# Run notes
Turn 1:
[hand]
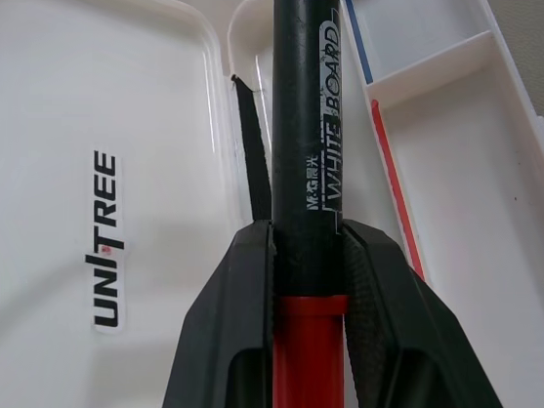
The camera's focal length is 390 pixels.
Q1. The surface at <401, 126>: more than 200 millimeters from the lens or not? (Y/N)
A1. N.

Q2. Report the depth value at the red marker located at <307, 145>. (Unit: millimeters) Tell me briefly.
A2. 94 millimeters or so.

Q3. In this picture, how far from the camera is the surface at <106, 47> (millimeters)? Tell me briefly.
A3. Approximately 146 millimeters.

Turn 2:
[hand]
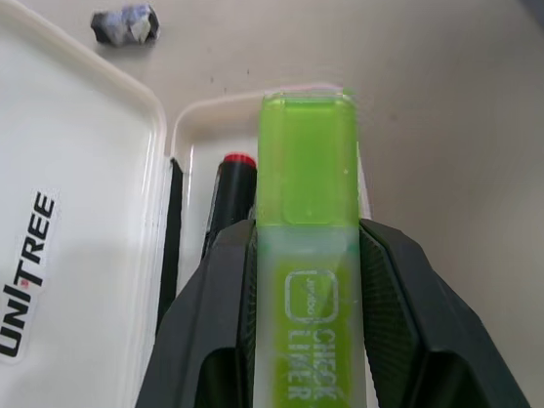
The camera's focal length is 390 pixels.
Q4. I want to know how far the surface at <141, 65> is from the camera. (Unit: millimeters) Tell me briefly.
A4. 242 millimeters.

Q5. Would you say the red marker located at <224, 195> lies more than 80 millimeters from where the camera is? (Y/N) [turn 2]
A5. Y.

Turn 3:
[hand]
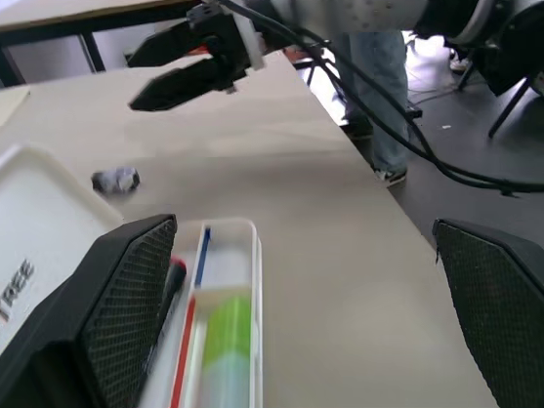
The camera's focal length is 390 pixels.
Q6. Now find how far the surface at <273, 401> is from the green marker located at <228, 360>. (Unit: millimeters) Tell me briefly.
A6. Looks like 31 millimeters.

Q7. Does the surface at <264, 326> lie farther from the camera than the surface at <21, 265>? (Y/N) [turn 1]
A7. N.

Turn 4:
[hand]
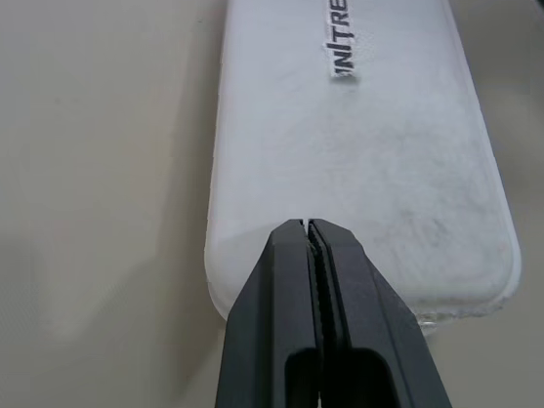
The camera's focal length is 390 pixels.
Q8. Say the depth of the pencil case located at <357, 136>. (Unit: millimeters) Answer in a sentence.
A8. Its depth is about 113 millimeters.

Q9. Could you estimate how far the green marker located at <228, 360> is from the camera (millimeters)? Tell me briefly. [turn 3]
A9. 178 millimeters or so.

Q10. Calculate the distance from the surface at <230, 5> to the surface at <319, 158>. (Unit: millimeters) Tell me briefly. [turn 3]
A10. Close to 151 millimeters.

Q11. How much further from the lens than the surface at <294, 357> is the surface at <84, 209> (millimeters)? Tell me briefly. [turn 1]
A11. 33 millimeters.

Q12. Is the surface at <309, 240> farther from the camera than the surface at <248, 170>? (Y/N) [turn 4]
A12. N.

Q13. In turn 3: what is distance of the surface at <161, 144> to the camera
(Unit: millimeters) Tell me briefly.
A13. Maybe 409 millimeters.

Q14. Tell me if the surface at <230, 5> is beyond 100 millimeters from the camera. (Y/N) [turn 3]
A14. Y.

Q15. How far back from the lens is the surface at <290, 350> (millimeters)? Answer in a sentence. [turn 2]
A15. The surface at <290, 350> sits about 80 millimeters away.

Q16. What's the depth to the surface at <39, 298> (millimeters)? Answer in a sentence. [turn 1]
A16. The surface at <39, 298> sits about 105 millimeters away.

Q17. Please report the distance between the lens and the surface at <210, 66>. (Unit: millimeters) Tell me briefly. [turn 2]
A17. 225 millimeters, roughly.

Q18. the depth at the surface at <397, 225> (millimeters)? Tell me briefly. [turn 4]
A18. About 99 millimeters from the camera.

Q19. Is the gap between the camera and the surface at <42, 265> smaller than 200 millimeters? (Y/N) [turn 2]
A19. Y.

